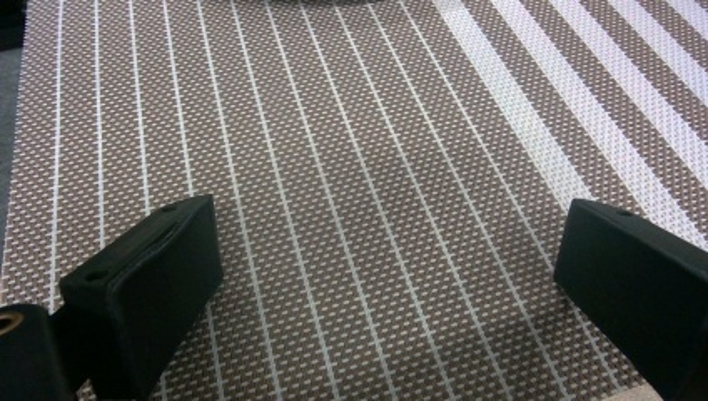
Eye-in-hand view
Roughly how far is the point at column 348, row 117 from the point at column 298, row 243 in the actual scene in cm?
~4.5 centimetres
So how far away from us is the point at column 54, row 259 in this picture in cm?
~9.7 centimetres
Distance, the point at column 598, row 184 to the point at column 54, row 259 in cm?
~15.7 centimetres
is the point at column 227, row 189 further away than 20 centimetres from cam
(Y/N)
N
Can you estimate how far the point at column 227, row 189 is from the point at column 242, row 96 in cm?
~3.6 centimetres
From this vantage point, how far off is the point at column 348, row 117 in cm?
~11.9 centimetres
